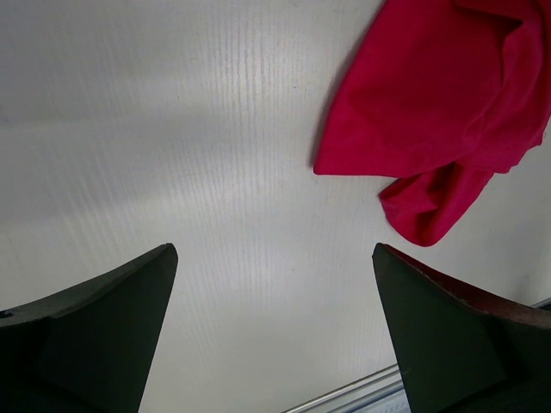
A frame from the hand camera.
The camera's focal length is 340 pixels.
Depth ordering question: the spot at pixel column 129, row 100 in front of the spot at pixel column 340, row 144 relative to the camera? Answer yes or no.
yes
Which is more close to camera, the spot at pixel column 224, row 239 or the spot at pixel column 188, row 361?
Going with the spot at pixel column 224, row 239.
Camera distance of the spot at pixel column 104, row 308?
That's 8.9cm.
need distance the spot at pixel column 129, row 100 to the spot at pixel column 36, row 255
Looks like 12.0cm.
